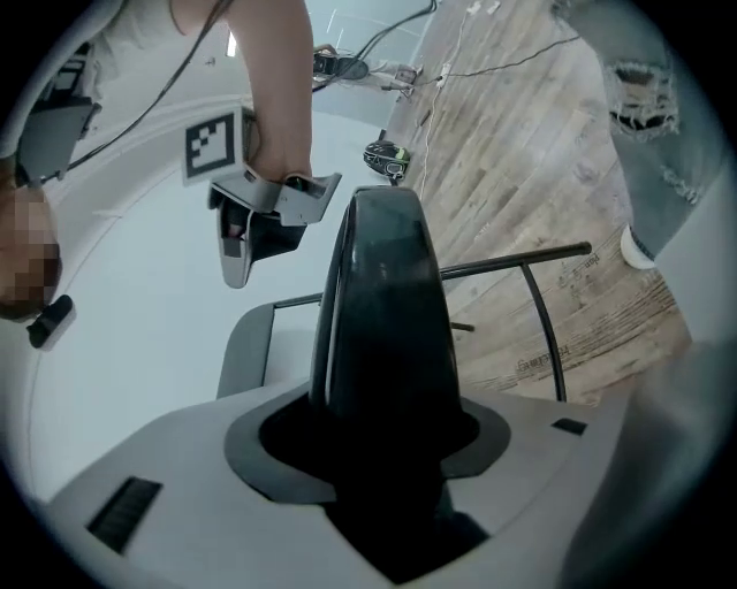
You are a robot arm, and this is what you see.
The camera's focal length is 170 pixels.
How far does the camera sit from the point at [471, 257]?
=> 54.9 centimeters
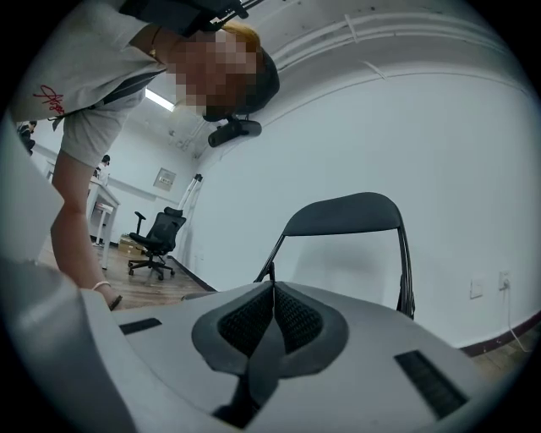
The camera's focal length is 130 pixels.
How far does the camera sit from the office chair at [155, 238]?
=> 132.9 centimeters
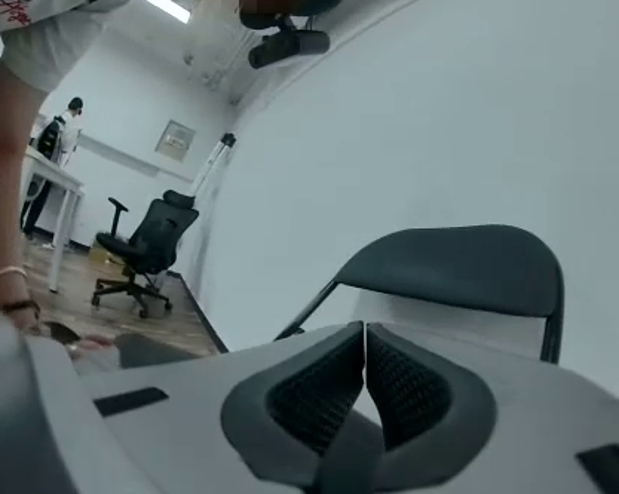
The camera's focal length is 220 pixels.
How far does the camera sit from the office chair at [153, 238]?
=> 173.2 centimeters
